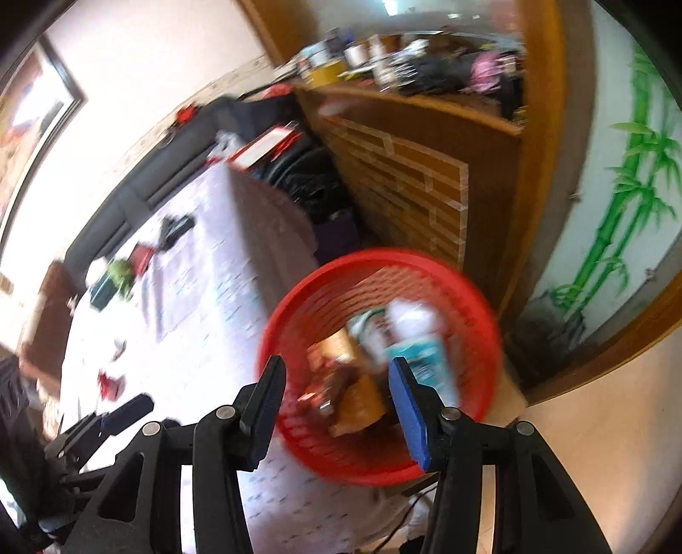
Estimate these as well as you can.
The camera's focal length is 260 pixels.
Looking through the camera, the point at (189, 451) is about 6.2 cm away.
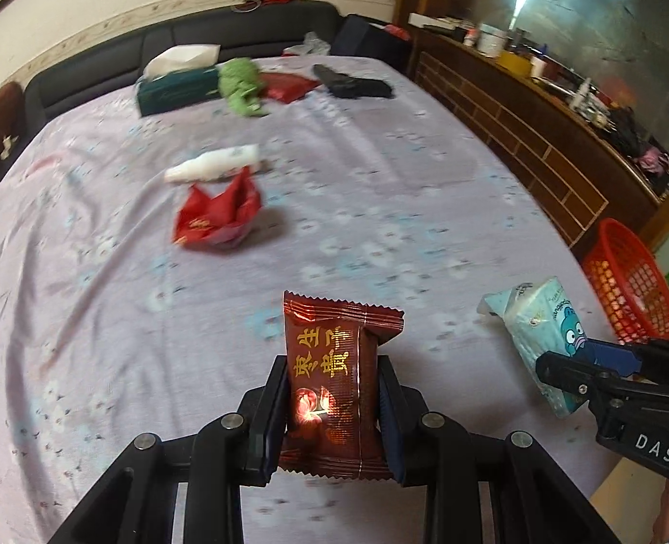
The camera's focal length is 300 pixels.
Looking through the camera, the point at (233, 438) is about 6.6 cm away.
